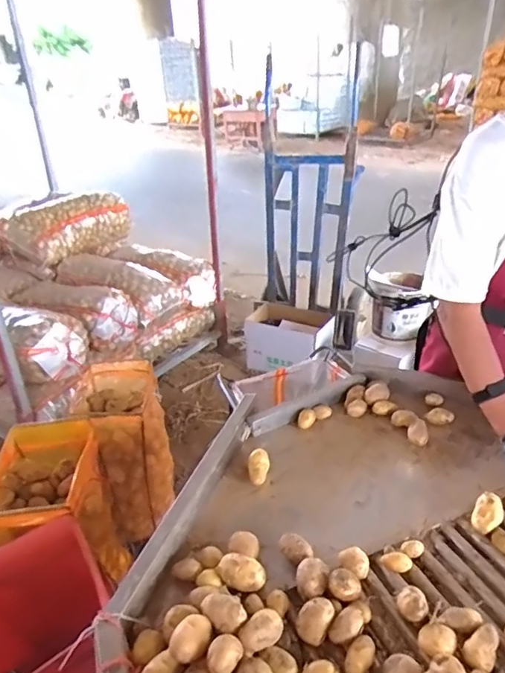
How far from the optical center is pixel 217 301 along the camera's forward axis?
2.812 meters

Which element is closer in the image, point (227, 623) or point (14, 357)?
point (227, 623)

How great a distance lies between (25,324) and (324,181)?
1538mm

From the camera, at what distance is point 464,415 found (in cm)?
99.6

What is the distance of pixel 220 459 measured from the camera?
0.877 metres

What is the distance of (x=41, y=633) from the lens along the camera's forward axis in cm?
109.0

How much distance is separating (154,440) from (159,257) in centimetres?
154.2

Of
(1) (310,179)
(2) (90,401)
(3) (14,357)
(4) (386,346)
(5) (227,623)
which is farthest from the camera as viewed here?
(1) (310,179)

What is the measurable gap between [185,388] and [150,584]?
1930 mm

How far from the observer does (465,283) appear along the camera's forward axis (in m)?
0.894

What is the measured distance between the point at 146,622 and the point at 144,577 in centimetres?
5.5

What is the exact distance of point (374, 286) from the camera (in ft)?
7.422

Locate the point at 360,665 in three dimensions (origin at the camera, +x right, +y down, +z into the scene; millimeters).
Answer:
(124, 379, 529)

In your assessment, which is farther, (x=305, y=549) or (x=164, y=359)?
(x=164, y=359)

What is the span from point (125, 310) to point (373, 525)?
173.8 cm

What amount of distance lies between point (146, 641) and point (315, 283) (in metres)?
2.257

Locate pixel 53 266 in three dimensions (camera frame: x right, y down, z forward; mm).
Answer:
(-1076, -368, 2725)

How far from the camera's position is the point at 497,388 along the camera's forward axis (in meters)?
0.870

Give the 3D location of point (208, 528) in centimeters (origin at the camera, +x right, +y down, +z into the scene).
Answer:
(-7.1, 31.2, 77.0)

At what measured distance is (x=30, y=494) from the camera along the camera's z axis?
1.200 m

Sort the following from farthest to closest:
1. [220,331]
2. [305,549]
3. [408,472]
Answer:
[220,331] → [408,472] → [305,549]

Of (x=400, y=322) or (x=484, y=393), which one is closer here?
(x=484, y=393)

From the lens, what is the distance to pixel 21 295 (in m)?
2.547
